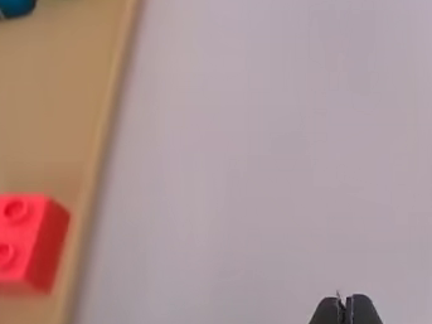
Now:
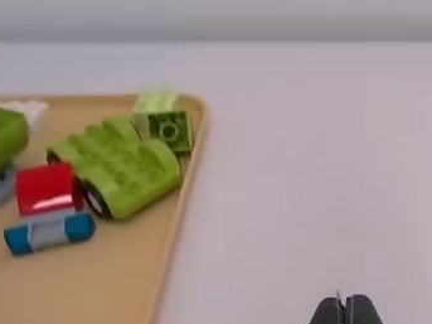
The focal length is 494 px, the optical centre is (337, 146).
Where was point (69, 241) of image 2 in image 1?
[4, 16]
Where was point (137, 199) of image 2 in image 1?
out of view
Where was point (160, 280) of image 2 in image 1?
[120, 60]
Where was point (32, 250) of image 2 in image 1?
out of view
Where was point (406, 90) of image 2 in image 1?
out of view
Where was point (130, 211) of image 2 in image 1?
out of view
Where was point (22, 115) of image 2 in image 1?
out of view
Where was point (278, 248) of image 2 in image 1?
[267, 25]
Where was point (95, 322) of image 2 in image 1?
[45, 109]
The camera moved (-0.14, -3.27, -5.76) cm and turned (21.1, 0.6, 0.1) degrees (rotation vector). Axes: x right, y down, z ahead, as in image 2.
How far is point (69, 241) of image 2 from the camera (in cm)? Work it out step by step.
Same point in image 1: (4, 16)
Lens distortion: small
Without the rotation = (4, 16) rotated by (-21.1, -0.6, -0.1) degrees = (5, 201)
Disparity in x = 5 - 69 = -64 px
Pixels from centre = 5 - 337 = -332 px
Depth = (focal length * move right - pixels from centre * move ahead) / disparity = (494 * (-0.14) - (-332) * (-5.76)) / (-64) = (-69.16 - 1912.32) / (-64) = -1981.48 / (-64) = 31.0 cm
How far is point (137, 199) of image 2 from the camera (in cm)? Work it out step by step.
Same point in image 1: out of view, so can't triangulate
Estimated depth ≈ 31.9 cm
